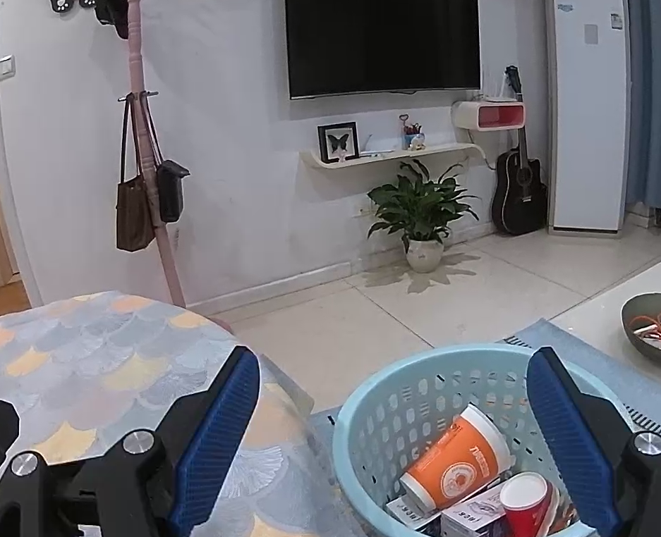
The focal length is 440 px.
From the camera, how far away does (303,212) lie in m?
1.99

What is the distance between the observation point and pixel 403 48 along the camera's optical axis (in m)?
1.85

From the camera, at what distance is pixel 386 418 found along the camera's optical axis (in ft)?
1.41

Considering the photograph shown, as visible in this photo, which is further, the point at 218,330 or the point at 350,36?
the point at 350,36

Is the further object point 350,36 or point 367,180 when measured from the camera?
point 367,180

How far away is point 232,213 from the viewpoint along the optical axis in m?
1.86

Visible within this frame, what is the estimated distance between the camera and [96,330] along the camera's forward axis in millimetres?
398

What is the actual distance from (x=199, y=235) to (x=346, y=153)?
2.496 feet

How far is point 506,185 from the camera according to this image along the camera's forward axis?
236.3cm

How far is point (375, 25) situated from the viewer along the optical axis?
1.76m

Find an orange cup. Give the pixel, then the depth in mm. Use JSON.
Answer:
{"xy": [458, 469], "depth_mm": 415}

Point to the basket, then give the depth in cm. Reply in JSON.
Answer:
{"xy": [398, 466], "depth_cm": 45.5}

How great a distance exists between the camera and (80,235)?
1624 mm

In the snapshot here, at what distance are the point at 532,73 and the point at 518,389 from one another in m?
2.48

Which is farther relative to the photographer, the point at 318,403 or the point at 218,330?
the point at 318,403

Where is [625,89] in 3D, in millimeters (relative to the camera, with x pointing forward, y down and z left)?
(1879, -1010, -1628)

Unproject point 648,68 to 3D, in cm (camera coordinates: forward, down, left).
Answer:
(190.7, -122.6, -189.3)

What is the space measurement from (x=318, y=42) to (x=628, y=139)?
180.8 cm

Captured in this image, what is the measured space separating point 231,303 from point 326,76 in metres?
1.10
